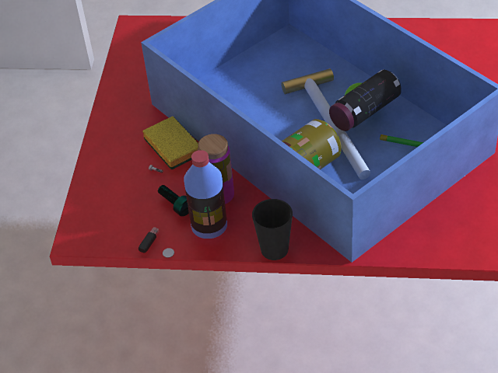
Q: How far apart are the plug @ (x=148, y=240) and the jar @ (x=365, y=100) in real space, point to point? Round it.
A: Estimated: 0.5 m.
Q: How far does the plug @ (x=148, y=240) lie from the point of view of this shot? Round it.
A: Its depth is about 1.9 m.
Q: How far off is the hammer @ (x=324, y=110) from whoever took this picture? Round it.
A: Estimated at 2.1 m.
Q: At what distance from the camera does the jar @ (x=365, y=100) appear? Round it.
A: That's 2.0 m.
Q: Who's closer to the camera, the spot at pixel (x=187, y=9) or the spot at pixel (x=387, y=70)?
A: That would be the spot at pixel (x=387, y=70).
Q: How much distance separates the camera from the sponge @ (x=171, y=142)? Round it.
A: It's roughly 2.1 m from the lens.
